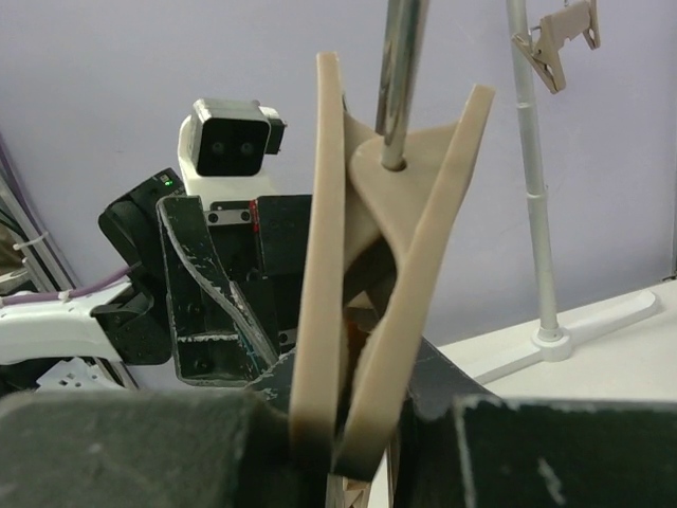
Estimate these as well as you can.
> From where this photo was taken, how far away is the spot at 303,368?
The spot at 303,368 sits about 0.069 m away.
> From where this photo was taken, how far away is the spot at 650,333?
The spot at 650,333 sits about 0.643 m away.
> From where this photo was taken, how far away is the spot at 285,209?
The spot at 285,209 sits about 0.289 m away.
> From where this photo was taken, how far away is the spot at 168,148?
The spot at 168,148 sits about 0.678 m away.
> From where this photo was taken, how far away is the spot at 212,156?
The spot at 212,156 sits about 0.284 m away.
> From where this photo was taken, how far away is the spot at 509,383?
The spot at 509,383 sits about 0.644 m away.
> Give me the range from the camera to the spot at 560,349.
Roughly 0.647 m from the viewpoint.
